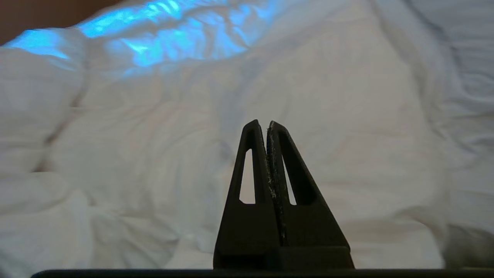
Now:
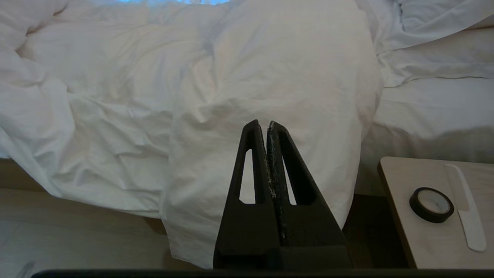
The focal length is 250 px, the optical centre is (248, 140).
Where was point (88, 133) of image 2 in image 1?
[114, 254]
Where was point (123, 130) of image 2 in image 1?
[148, 253]
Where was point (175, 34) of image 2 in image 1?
[191, 119]
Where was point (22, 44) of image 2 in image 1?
[45, 157]
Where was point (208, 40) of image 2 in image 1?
[227, 134]
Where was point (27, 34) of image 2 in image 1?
[49, 143]
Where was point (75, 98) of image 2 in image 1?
[98, 213]
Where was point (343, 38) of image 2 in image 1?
[389, 126]
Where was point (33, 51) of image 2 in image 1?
[56, 163]
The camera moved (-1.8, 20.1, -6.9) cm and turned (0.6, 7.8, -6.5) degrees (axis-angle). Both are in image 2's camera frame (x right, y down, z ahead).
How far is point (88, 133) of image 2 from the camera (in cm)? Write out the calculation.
Match in image 1: (114, 254)
Lens distortion: small
Without the rotation = (114, 254) rotated by (-0.6, -7.8, 6.5) degrees = (52, 248)
Shift in y = 248 - 133 = 115 px
Pixels from centre = 248 - 140 = 108 px
Depth = (focal length * move down - pixels from centre * move ahead) / shift = (250 * 20.1 - 108 * (-6.9)) / 115 = (5025 - (-745.2)) / 115 = 5770.2 / 115 = 50.2 cm
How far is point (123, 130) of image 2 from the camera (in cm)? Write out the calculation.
Match in image 1: (148, 253)
Lens distortion: small
Without the rotation = (148, 253) rotated by (-0.6, -7.8, 6.5) degrees = (92, 249)
Shift in y = 249 - 130 = 119 px
Pixels from centre = 249 - 140 = 109 px
Depth = (focal length * move down - pixels from centre * move ahead) / shift = (250 * 20.1 - 109 * (-6.9)) / 119 = (5025 - (-752.1)) / 119 = 5777.1 / 119 = 48.5 cm
